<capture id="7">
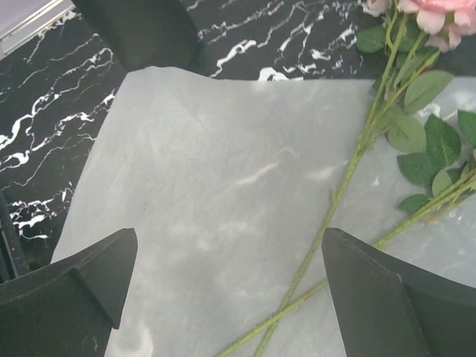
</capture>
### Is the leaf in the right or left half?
right

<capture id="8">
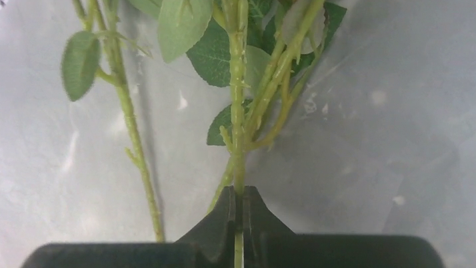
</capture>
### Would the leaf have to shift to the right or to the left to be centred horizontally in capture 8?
right

